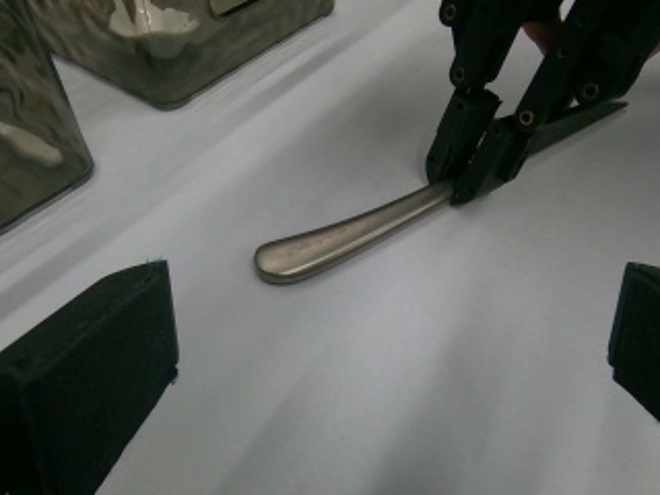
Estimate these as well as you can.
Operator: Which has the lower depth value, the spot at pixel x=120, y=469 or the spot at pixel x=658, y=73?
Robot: the spot at pixel x=120, y=469
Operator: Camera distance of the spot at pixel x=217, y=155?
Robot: 20.2 cm
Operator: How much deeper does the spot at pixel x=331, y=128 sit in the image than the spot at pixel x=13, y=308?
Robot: 7.0 cm
